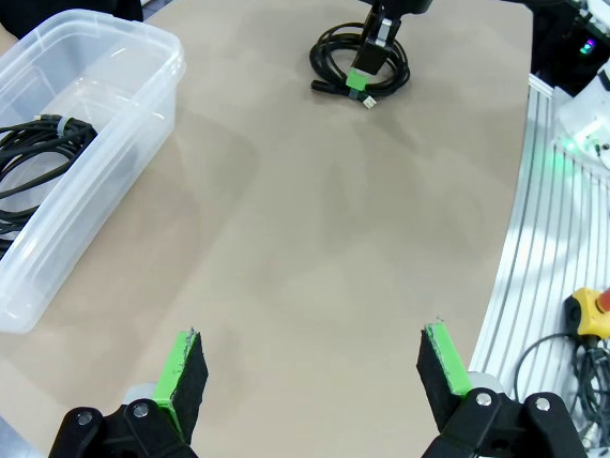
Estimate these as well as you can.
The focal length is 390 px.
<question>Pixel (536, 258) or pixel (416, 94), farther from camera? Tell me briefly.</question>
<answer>Comparing how far pixel (536, 258) and pixel (416, 94) are from the camera, the farther is pixel (536, 258).</answer>
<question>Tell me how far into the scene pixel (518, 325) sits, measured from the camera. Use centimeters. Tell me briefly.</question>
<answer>The z-distance from the camera to pixel (518, 325) is 54.1 cm.</answer>
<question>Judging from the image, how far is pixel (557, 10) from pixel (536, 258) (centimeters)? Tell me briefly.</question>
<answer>Measured point to point, pixel (557, 10) and pixel (536, 258) are 150.7 cm apart.</answer>
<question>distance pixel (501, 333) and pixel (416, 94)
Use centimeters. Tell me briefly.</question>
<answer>The Euclidean distance from pixel (501, 333) to pixel (416, 94) measures 38.0 cm.</answer>
